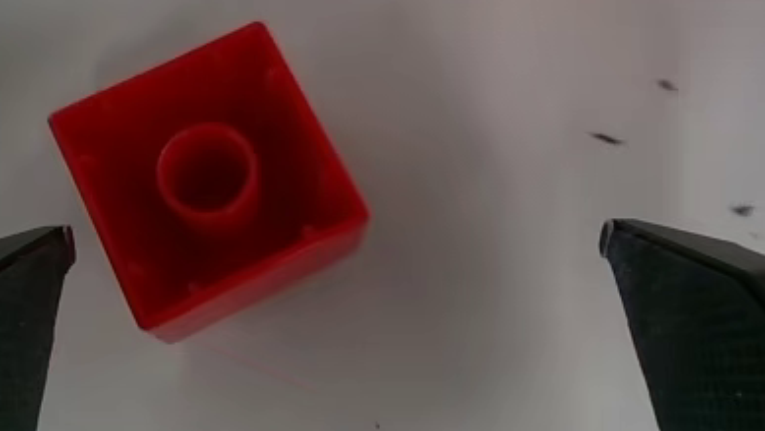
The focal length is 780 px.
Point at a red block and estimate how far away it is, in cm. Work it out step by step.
Position in the image: (213, 184)
Endpoints: (99, 235), (318, 125)
Span in the image = √((318 − 99)² + (235 − 125)²) = 245 px
Actual span ≈ 3.2 cm
Depth = focal length × actual span ÷ span in the image = 780 × 3.2 ÷ 245 = 10.2 cm
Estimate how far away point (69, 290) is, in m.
0.119
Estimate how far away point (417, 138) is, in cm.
13.1
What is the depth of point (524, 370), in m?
0.120
